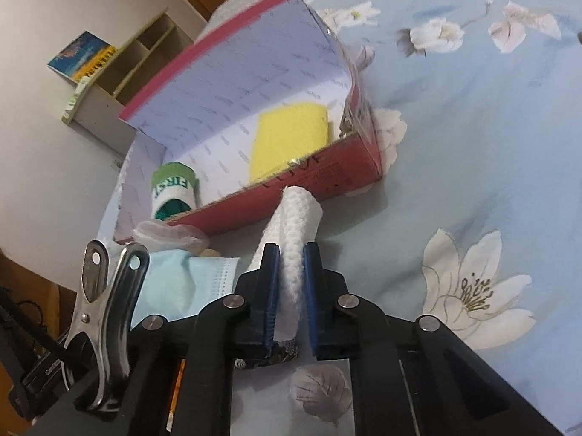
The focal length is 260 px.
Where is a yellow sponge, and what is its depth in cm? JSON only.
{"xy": [288, 135], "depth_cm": 19.4}
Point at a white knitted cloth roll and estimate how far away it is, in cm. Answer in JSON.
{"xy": [296, 233], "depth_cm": 12.9}
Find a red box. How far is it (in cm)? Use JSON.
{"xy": [317, 174], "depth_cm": 15.5}
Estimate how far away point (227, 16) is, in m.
0.774
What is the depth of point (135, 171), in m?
0.299
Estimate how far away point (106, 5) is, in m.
1.445
